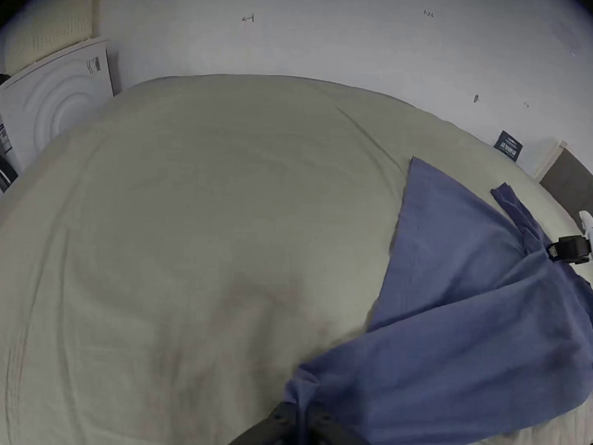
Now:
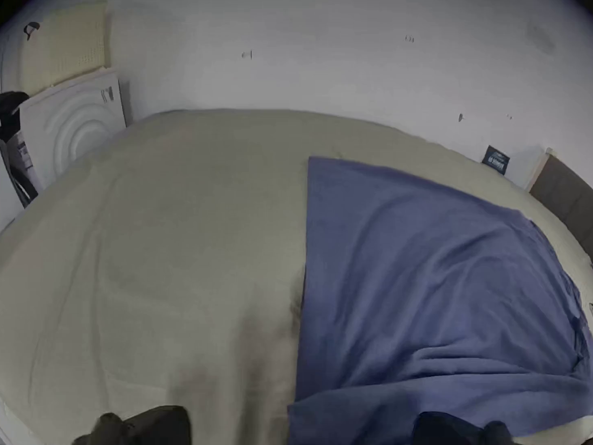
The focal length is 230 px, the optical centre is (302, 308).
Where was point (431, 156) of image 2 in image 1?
[448, 135]
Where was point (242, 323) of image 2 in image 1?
[249, 353]
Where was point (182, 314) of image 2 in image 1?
[167, 338]
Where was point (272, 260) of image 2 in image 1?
[285, 259]
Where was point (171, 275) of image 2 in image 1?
[150, 279]
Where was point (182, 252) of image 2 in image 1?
[165, 246]
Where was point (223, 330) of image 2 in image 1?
[225, 363]
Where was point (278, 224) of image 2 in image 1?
[291, 207]
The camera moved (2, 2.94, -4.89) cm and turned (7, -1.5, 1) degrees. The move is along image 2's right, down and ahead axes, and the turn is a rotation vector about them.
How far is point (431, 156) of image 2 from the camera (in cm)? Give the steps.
Same point in image 1: (448, 135)
Lens distortion: too large to triangulate
Depth ≈ 54.8 cm
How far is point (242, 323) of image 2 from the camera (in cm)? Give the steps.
Same point in image 1: (249, 353)
Lens distortion: small
Corrected for the turn = (249, 353) rotated by (-7, 1.5, -1) degrees = (255, 384)
Parallax in y = 384 − 323 = 61 px
Pixels from centre = 384 − 308 = 76 px
Depth = (focal length × move down − pixels from centre × move ahead) / parallax = (230 × 2.94 − 76 × (-4.89)) / 61 = (676.2 − (-371.64)) / 61 = 1047.84 / 61 = 17.2 cm
